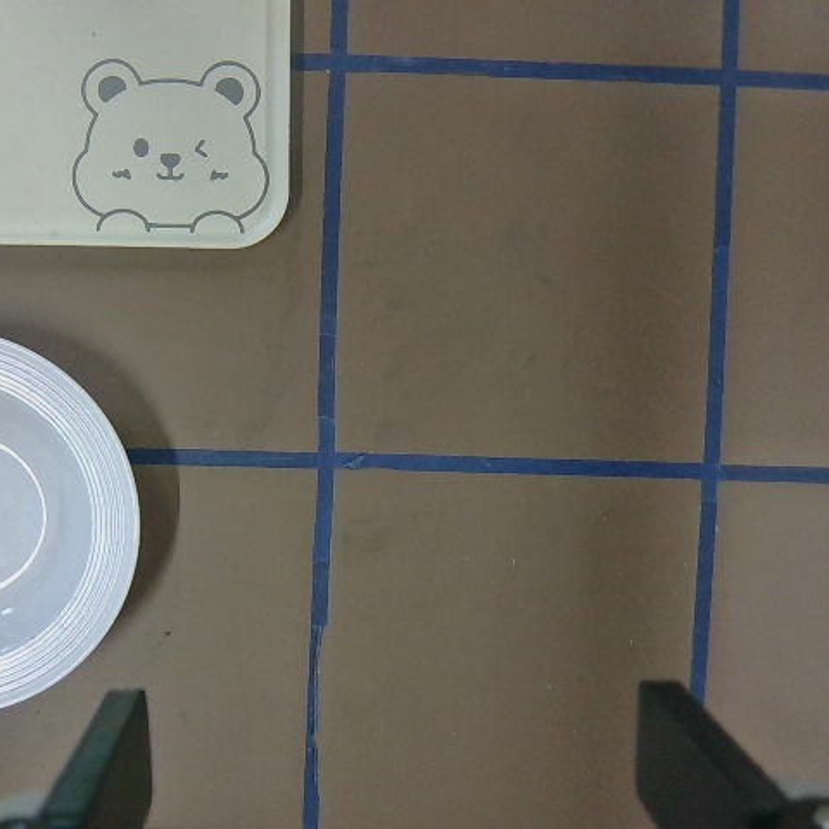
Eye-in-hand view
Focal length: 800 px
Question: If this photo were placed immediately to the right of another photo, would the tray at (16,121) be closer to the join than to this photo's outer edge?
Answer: yes

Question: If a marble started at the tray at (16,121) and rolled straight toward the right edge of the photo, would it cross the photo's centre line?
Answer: yes

